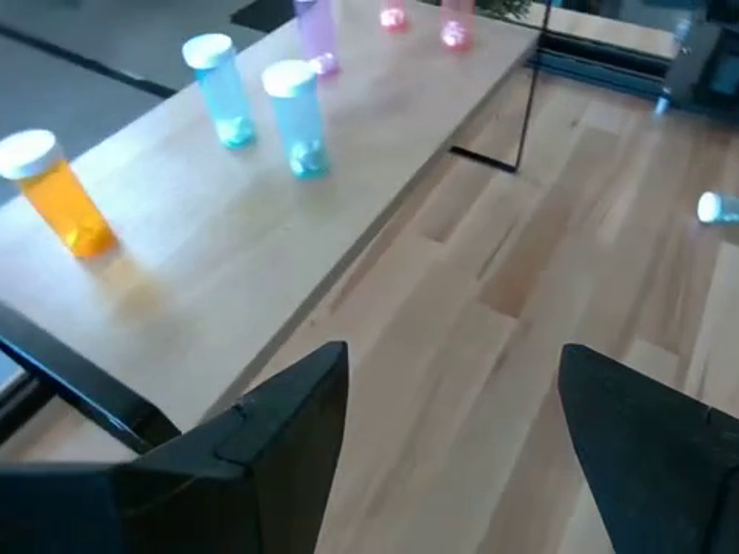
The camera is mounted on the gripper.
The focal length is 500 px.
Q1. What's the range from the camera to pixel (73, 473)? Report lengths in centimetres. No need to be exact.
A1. Pixel (73, 473) sits about 4 centimetres away.

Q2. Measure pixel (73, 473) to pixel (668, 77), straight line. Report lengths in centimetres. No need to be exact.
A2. roughly 70 centimetres

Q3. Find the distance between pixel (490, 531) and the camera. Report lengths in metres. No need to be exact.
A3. About 0.31 metres.

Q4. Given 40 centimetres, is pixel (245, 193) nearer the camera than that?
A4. yes

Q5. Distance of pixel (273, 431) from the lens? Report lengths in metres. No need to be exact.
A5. Maybe 0.07 metres.

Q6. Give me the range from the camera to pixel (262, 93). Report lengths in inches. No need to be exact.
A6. Its depth is about 14 inches.

